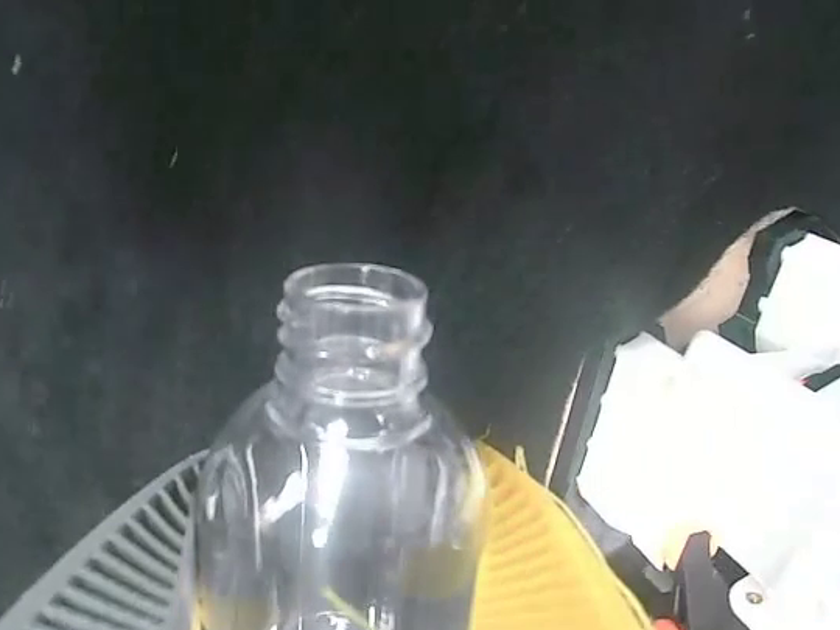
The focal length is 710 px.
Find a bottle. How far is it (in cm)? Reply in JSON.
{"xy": [339, 509], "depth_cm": 10.0}
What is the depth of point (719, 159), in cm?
17.0
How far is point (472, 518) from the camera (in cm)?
10.5
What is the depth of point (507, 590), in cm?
9.6
